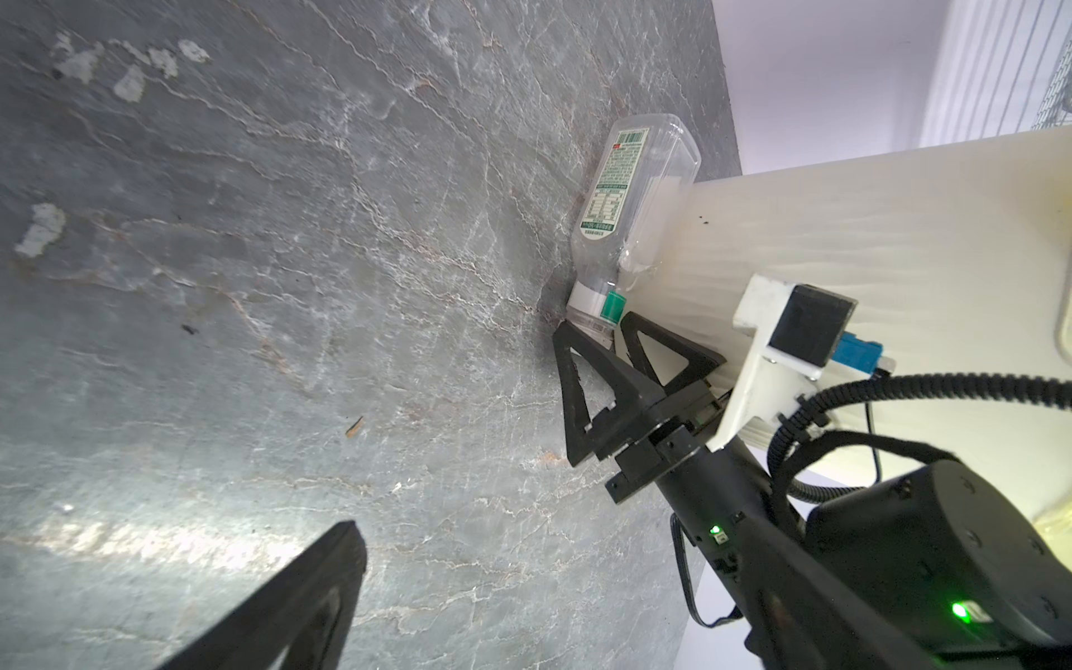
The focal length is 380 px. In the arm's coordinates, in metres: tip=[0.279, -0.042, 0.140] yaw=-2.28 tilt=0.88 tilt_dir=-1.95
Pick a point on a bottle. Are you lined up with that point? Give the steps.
Bottle: at (649, 163)
Where the gripper would land if lowered straight down: (332, 404)
Gap right in the picture ~ 0.191 m
Gap up in the picture ~ 0.117 m
Picture right, in the arm's axes = (cos(yaw), sin(yaw)) = (cos(-2.28), sin(-2.28)) = (-0.651, -0.759)
Picture up, in the arm's axes = (-sin(yaw), cos(yaw)) = (0.759, -0.651)
Move = gap right * picture right + gap up * picture up = 0.191 * (-0.651, -0.759) + 0.117 * (0.759, -0.651) = (-0.036, -0.221) m
Goal = tip + move = (0.279, -0.042) + (-0.036, -0.221) = (0.243, -0.263) m
Distance to move = sqrt((-0.036)**2 + (-0.221)**2) = 0.224 m
Lined up (within 0.02 m)? 0.224 >= 0.02, so no
